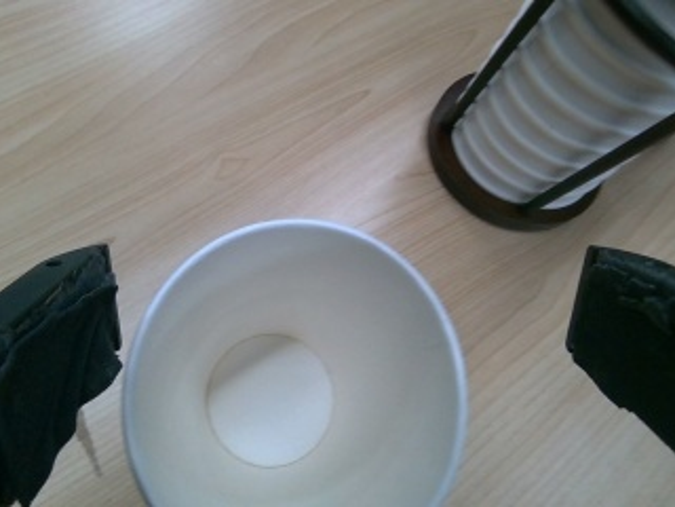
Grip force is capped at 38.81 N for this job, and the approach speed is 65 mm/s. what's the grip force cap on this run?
The grip force is capped at 38.81 N.
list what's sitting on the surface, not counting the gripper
White cup, ribbed white cylinder in a dark frame
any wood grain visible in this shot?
Yes, wood grain is visible
what is distance of pixel (500,24) to the camera
~13.1 inches.
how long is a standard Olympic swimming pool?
A standard Olympic swimming pool is 50 metres long.
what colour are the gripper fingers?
Black
